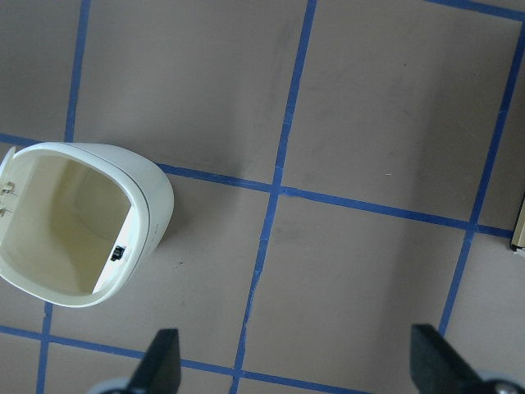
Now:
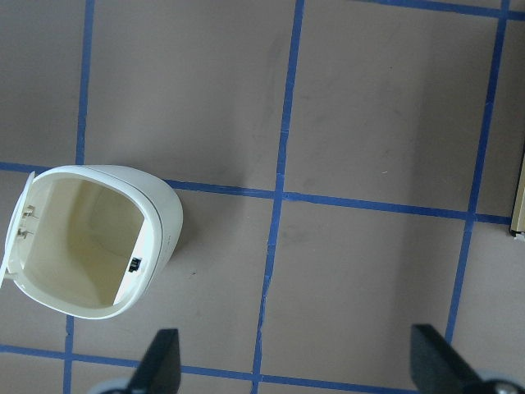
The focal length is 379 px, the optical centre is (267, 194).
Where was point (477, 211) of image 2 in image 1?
[479, 222]
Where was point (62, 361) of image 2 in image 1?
[39, 342]
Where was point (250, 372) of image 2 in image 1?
[231, 367]
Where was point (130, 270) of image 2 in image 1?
[113, 259]
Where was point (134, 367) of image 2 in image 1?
[112, 353]
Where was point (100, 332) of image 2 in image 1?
[80, 316]
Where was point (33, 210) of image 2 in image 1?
[12, 187]
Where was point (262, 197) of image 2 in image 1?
[258, 189]
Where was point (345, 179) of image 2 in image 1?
[346, 178]
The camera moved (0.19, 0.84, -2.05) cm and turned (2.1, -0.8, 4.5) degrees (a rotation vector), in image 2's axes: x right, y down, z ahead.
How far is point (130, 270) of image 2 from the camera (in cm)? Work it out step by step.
In image 1: (113, 259)
Lens distortion: small
Corrected for the turn = (113, 259) rotated by (-2.1, 0.8, -4.5) degrees = (124, 285)
Parallax in y = 285 - 270 = 15 px
Pixels from centre = 285 - 194 = 91 px
Depth = (focal length · move down - pixels from centre · move ahead) / parallax = (379 · 0.84 - 91 · (-2.05)) / 15 = (318.36 - (-186.55)) / 15 = 504.91 / 15 = 33.7 cm
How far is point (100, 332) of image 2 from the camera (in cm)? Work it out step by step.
In image 1: (80, 316)
Lens distortion: small
Corrected for the turn = (80, 316) rotated by (-2.1, 0.8, -4.5) degrees = (95, 345)
Parallax in y = 345 - 332 = 13 px
Pixels from centre = 345 - 194 = 151 px
Depth = (focal length · move down - pixels from centre · move ahead) / parallax = (379 · 0.84 - 151 · (-2.05)) / 13 = (318.36 - (-309.55)) / 13 = 627.91 / 13 = 48.3 cm
